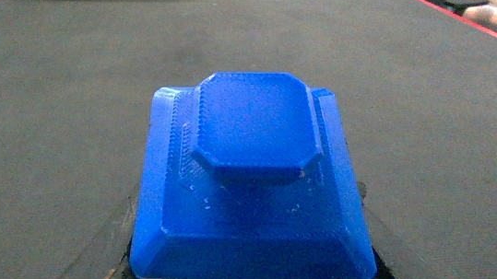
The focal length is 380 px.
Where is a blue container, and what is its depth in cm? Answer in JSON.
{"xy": [252, 232], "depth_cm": 6.3}
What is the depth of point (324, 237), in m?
0.06
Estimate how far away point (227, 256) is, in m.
0.06
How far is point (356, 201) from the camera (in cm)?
6.9
